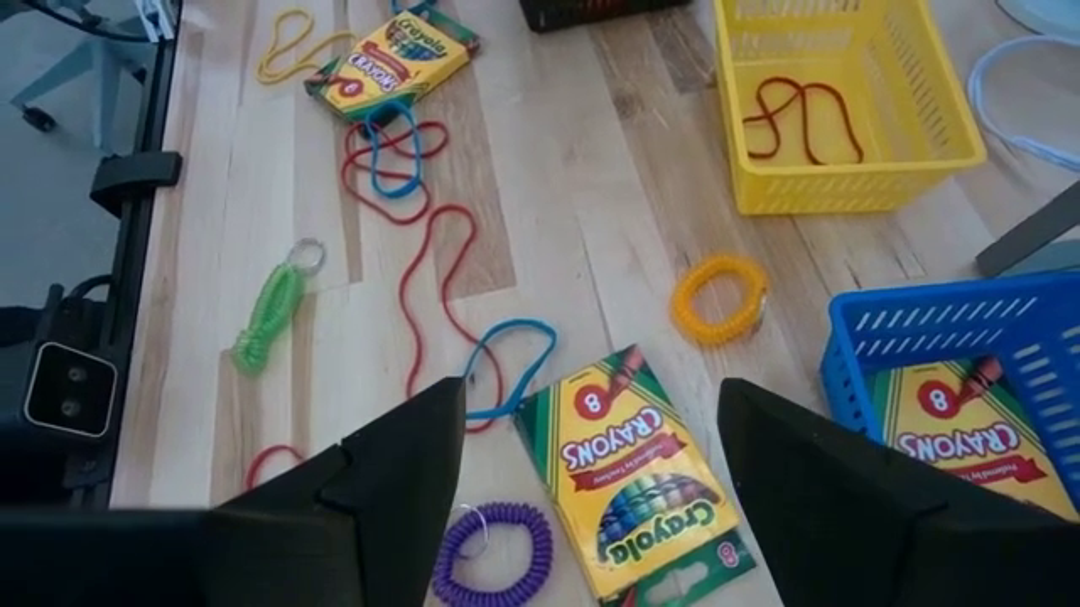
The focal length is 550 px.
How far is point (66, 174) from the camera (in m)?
1.610
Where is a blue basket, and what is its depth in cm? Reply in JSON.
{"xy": [1006, 317], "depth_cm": 24.4}
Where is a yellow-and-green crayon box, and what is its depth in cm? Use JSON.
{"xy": [643, 504], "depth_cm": 24.8}
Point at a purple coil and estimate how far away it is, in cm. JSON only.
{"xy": [503, 513], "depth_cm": 25.6}
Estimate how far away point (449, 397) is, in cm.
9.4
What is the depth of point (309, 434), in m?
0.291
